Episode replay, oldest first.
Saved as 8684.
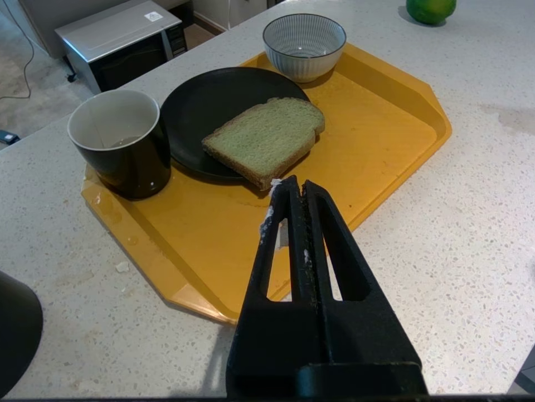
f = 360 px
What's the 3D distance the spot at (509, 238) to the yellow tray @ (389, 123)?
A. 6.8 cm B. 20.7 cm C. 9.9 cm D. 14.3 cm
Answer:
B. 20.7 cm
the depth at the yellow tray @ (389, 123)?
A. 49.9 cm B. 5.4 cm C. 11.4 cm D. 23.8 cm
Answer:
A. 49.9 cm
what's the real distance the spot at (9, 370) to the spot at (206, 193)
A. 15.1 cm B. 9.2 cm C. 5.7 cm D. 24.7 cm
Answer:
D. 24.7 cm
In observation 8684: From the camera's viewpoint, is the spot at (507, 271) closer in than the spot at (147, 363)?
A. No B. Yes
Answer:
A. No
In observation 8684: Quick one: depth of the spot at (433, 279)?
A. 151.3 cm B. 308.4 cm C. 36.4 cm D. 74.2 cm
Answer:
C. 36.4 cm
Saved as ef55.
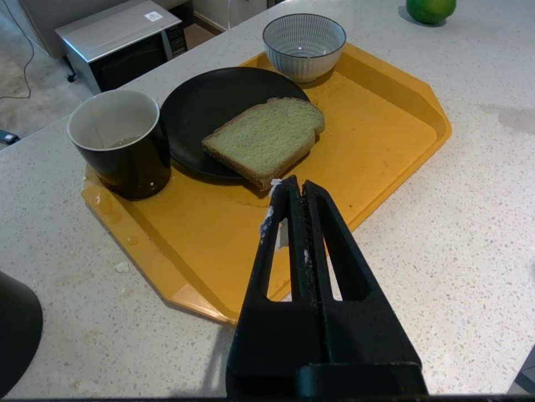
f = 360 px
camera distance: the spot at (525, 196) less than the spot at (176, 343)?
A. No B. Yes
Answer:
A. No
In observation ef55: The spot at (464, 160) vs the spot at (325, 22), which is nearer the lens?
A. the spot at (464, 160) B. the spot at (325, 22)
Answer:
A. the spot at (464, 160)
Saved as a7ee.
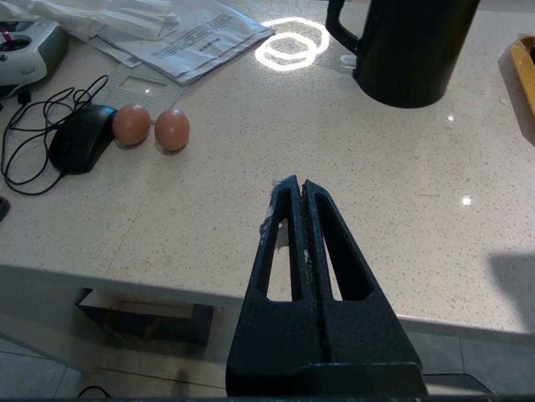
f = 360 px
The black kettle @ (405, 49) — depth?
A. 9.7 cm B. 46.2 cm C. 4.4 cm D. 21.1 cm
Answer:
B. 46.2 cm
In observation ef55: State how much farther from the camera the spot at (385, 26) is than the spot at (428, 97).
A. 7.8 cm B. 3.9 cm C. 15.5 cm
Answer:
C. 15.5 cm
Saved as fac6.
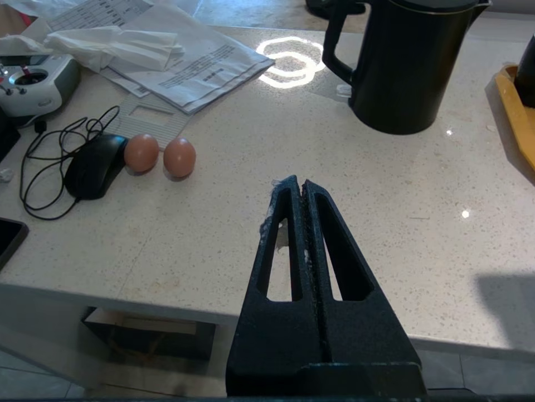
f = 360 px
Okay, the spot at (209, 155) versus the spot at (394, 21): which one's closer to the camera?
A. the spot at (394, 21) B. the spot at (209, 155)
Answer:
A. the spot at (394, 21)
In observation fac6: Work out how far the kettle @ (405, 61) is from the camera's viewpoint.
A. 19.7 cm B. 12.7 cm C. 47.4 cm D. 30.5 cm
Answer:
C. 47.4 cm
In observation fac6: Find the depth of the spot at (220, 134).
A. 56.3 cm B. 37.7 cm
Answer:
A. 56.3 cm
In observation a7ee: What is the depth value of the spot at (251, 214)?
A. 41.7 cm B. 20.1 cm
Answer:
A. 41.7 cm
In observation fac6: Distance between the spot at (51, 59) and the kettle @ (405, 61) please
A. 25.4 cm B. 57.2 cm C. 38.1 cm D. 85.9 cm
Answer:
B. 57.2 cm
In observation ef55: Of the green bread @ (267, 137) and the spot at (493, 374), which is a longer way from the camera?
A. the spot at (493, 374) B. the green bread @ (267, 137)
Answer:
B. the green bread @ (267, 137)
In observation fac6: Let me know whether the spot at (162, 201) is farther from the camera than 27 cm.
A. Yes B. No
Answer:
A. Yes
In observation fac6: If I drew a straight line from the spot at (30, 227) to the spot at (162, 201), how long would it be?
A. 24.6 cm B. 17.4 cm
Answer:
B. 17.4 cm
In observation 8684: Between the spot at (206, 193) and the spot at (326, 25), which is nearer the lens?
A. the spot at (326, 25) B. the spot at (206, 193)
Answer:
B. the spot at (206, 193)
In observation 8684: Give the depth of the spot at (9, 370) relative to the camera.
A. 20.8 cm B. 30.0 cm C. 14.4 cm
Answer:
B. 30.0 cm
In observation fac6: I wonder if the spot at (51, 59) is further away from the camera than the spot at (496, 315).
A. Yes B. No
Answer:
A. Yes
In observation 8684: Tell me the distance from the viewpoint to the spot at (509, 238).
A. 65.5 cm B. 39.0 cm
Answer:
B. 39.0 cm
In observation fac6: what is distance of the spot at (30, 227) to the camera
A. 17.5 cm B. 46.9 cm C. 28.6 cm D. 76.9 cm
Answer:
B. 46.9 cm
